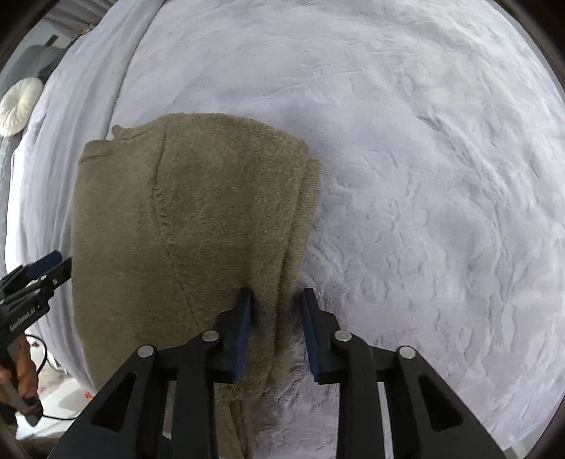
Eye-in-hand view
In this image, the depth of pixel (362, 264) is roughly 0.13 meters.
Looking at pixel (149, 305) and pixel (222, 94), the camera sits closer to pixel (149, 305).
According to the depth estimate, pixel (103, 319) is 0.13 meters from the camera.
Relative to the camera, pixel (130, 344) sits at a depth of 0.13 meters.
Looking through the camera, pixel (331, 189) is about 0.14 meters away.
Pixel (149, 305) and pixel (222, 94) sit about 0.18 meters from each other.
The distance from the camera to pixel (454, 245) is 0.12 meters.
